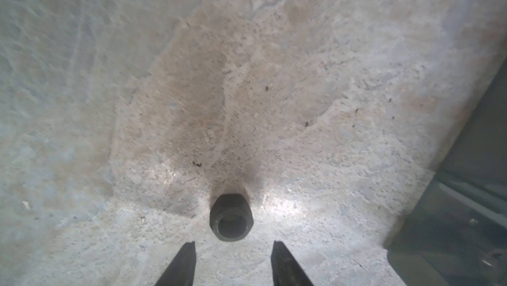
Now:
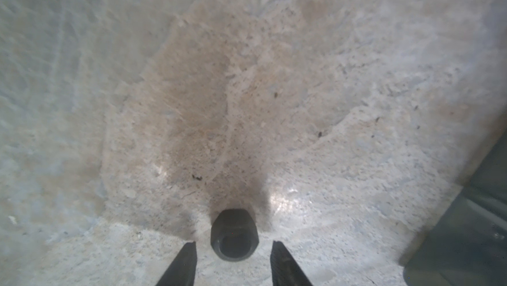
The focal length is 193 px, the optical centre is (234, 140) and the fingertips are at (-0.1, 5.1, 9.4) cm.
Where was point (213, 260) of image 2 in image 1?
[211, 244]
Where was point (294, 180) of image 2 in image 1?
[285, 166]
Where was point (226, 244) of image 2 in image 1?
[223, 225]
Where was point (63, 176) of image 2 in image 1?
[75, 163]
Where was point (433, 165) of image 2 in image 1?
[408, 152]
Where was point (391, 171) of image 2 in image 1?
[371, 158]
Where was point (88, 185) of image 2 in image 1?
[98, 171]
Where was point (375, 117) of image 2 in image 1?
[355, 109]
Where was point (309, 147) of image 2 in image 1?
[297, 135]
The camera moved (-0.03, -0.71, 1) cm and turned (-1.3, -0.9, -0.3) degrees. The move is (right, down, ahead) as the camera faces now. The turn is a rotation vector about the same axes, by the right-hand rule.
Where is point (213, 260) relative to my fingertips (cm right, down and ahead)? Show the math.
Same point in image 1: (211, 244)
Lens distortion: small
Corrected for the turn = (211, 244) rotated by (1.3, 0.9, 0.3) degrees = (214, 238)
Disparity in y = 238 - 260 = -22 px
Pixels from centre = 238 - 140 = 98 px
Depth = (focal length * move down - pixels from centre * move ahead) / disparity = (193 * (-0.71) - 98 * 1) / (-22) = (-137.03 - 98) / (-22) = -235.03 / (-22) = 10.7 cm
Right of the camera: about -1.2 cm
Down from the camera: about 6.2 cm
From the fingertips = (right, down, depth) - fingertips = (-1.2, 6.2, 10.7) - (-0.1, 5.1, 9.4) = (-1.1, 1.1, 1.3) cm
Would closing now pinch that exact spot? maybe
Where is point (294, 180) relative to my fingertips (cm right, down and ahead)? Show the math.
Same point in image 1: (285, 166)
Lens distortion: small
Corrected for the turn = (285, 166) rotated by (1.3, 0.9, 0.3) degrees = (288, 162)
Disparity in y = 162 - 180 = -18 px
Pixels from centre = 162 - 140 = 22 px
Depth = (focal length * move down - pixels from centre * move ahead) / disparity = (193 * (-0.71) - 22 * 1) / (-18) = (-137.03 - 22) / (-18) = -159.03 / (-18) = 8.8 cm
Right of the camera = (x - centre x) * depth / focal length = (294 - 234) * 8.8 / 193 = 2.7 cm
Down from the camera = (y - centre y) * depth / focal length = (180 - 140) * 8.8 / 193 = 1.8 cm
From the fingertips = (right, down, depth) - fingertips = (2.7, 1.8, 8.8) - (-0.1, 5.1, 9.4) = (2.8, -3.3, -0.6) cm
Would closing now pinch that exact spot? no
